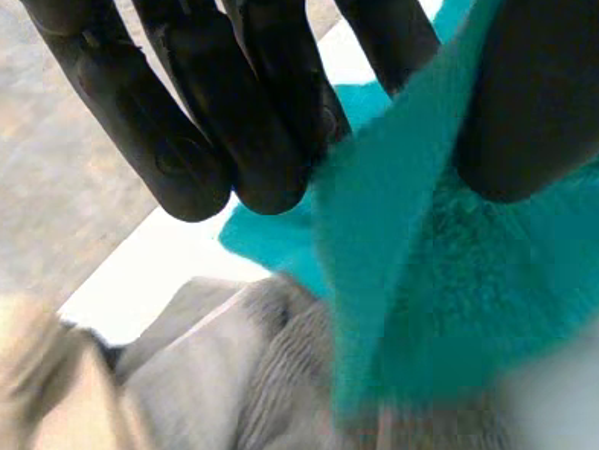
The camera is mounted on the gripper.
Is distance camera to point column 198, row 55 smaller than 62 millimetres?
no
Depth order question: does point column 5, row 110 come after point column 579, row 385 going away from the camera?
yes
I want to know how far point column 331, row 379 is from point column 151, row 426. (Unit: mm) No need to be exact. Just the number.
66
